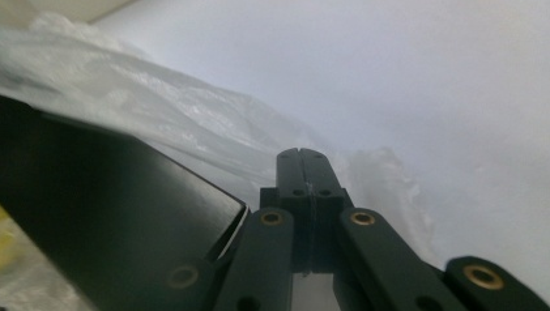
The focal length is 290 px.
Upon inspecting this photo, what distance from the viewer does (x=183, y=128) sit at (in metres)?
0.17

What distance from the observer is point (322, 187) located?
0.275 feet

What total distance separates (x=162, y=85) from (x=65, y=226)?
0.432 feet

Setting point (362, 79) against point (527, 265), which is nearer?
point (527, 265)

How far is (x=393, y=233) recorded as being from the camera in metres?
0.07

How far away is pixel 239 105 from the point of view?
0.631 ft

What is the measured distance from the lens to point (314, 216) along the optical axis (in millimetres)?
79

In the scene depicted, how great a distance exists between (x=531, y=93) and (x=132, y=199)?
0.22m

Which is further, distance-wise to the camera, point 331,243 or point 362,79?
point 362,79

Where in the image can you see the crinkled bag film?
[160, 109]

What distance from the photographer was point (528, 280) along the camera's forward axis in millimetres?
117

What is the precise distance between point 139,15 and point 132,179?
240 mm

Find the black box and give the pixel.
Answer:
(109, 214)

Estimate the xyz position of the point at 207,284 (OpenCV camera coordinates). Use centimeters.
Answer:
(-1.3, 2.4, 5.3)

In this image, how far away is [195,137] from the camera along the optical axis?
0.563ft

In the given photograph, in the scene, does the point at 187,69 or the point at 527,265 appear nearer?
the point at 527,265

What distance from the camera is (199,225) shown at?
93 mm

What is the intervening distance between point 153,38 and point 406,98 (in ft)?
0.72

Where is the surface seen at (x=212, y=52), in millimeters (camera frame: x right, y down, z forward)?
(-51, -84, 231)
